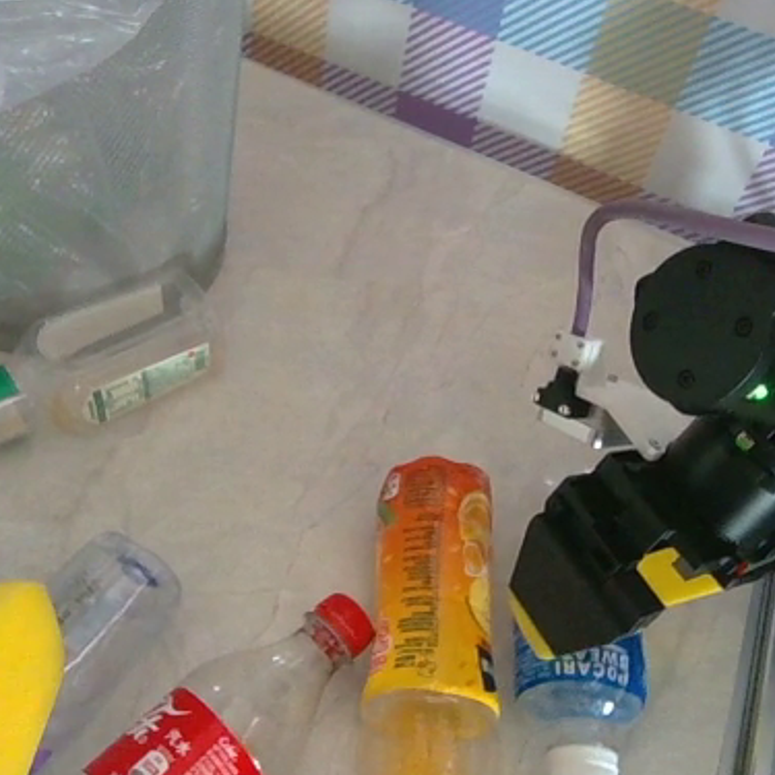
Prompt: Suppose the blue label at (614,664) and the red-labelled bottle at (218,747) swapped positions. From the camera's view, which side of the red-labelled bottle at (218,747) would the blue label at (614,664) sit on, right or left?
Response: left

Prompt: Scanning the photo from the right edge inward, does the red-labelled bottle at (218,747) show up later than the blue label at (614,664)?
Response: yes

